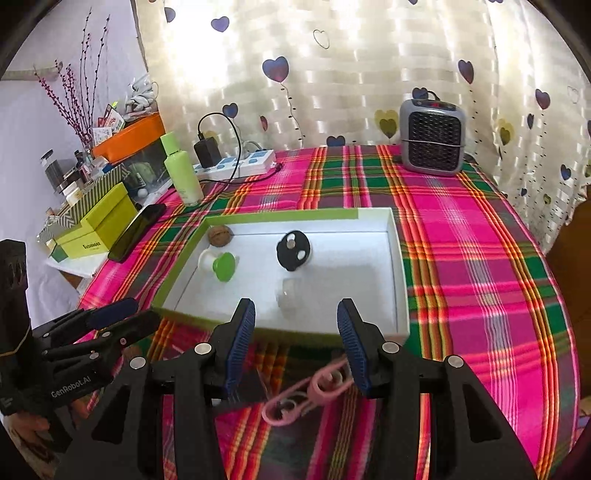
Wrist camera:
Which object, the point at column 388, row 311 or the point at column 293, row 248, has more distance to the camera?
The point at column 293, row 248 is the more distant one.
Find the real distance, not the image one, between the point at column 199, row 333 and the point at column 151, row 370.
approx 158 millimeters
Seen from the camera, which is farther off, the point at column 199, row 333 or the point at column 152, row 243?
I'd go with the point at column 152, row 243.
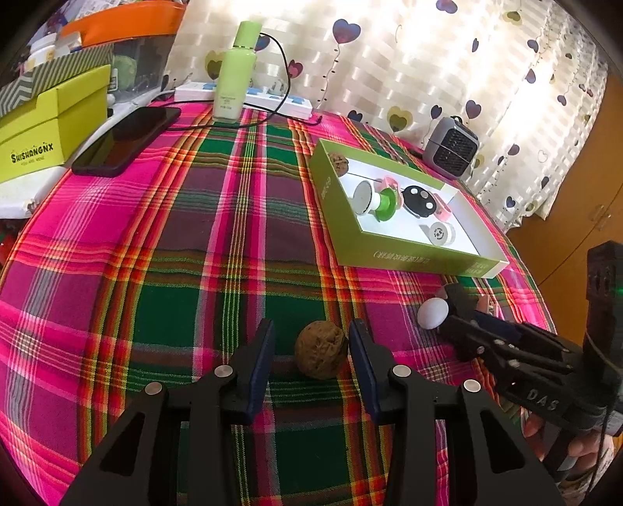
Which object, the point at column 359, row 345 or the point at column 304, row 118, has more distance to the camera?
The point at column 304, row 118 is the more distant one.
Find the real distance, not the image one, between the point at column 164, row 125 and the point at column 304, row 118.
approx 250 millimeters
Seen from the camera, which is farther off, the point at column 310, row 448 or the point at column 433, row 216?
I'd go with the point at column 433, row 216.
